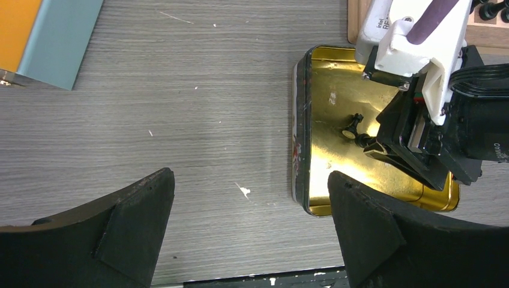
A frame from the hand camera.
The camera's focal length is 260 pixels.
Prompt: Hey, is the hand aimed at the gold tin at column 333, row 94 to within about 2 inches? Answer yes or no.
Response: no

Prompt: Estimate the straight-line distance from the gripper tips to the black pawn at column 487, row 15.
Response: 13.9 inches

Prompt: How far away along the pointing direction is the gold tin at column 333, row 94 from the gripper fingertips?
Response: 6.3 inches

